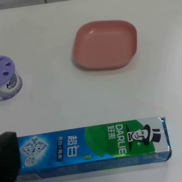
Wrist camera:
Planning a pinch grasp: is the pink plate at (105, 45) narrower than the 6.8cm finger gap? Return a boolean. false
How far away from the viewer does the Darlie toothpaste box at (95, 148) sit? It's roughly 34cm from the lens.
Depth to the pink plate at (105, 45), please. The camera is 52cm from the pink plate at (105, 45).
